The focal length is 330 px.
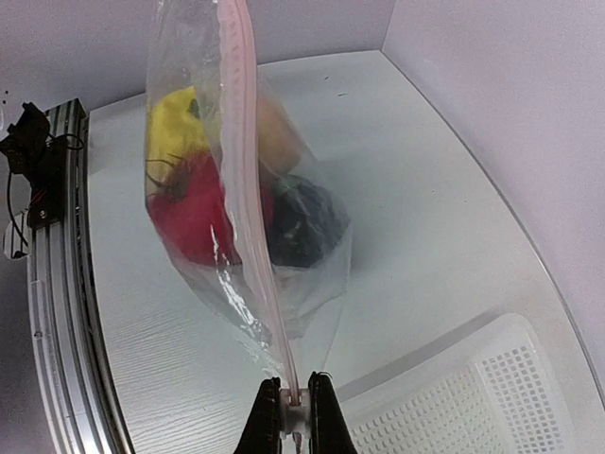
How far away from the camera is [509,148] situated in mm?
514

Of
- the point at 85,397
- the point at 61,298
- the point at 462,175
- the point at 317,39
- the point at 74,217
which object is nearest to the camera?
the point at 85,397

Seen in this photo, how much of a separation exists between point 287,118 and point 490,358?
1.643 feet

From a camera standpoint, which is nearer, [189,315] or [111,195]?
[189,315]

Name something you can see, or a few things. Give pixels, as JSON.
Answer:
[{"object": "strip", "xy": [253, 227]}]

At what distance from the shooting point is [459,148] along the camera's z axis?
0.584 metres

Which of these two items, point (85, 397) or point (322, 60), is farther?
point (322, 60)

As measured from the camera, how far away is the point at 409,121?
0.606 metres

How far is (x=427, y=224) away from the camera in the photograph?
1.607ft

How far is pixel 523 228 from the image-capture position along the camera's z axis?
0.521 meters

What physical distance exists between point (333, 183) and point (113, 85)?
0.507 m

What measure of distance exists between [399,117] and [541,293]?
1.412ft

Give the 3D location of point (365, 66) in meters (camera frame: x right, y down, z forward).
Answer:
(0.163, -0.377, 0.687)

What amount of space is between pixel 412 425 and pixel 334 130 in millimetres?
490

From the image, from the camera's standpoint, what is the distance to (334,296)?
1.382ft

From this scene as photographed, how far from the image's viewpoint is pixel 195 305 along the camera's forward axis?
407 mm

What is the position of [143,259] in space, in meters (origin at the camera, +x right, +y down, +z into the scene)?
(-0.219, 0.046, 0.431)

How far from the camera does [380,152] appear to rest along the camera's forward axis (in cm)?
55.4
